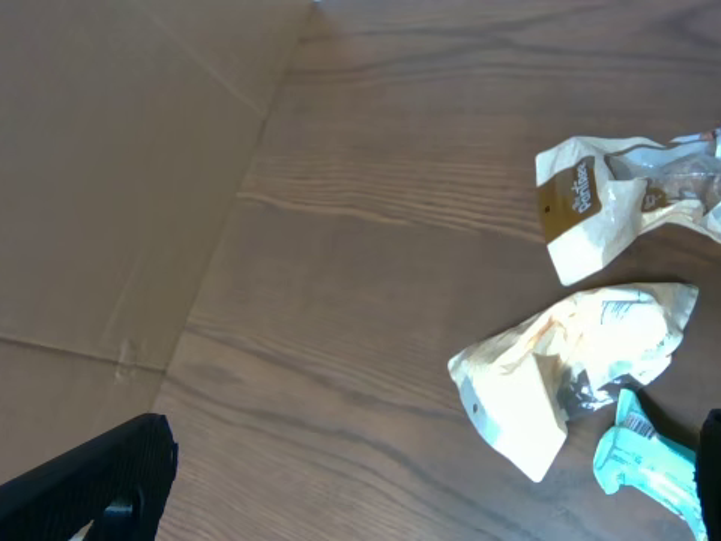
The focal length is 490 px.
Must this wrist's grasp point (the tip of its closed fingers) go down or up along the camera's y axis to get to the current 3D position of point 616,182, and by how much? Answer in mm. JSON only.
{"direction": "up", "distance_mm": 106}

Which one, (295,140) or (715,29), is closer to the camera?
(715,29)

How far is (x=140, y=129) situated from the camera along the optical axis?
0.598 metres

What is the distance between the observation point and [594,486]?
37.6cm

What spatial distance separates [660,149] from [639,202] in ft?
0.259

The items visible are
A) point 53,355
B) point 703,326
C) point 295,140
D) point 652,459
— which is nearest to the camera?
point 652,459

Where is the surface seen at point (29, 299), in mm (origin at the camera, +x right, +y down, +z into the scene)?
(-341, 30, 533)

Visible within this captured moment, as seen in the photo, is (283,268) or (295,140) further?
(295,140)

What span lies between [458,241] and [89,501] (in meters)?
0.465

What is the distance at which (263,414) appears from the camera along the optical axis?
0.568 metres

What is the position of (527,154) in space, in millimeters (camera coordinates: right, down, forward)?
(177, -123, 501)

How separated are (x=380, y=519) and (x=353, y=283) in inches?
9.63

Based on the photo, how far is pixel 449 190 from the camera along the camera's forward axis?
536 mm

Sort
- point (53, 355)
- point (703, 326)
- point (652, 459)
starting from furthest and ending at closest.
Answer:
point (53, 355), point (703, 326), point (652, 459)

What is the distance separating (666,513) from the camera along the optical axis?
13.59 inches

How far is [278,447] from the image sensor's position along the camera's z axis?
542 mm

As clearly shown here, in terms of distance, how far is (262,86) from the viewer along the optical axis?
72.6cm

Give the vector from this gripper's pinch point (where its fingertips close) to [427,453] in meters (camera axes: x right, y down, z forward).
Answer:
(0.056, 0.138, 0.360)

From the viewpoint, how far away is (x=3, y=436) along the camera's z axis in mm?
535

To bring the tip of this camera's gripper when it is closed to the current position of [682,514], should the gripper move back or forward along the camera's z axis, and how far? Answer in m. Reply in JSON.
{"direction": "forward", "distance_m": 0.221}

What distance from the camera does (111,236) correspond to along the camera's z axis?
1.930ft

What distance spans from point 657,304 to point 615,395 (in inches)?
3.29

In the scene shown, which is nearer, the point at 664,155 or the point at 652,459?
the point at 652,459

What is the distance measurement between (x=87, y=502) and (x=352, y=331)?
1.551 ft

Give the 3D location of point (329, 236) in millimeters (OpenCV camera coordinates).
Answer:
(-36, -41, 603)

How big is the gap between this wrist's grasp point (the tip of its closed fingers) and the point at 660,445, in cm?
31.9

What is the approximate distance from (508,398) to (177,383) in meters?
0.455
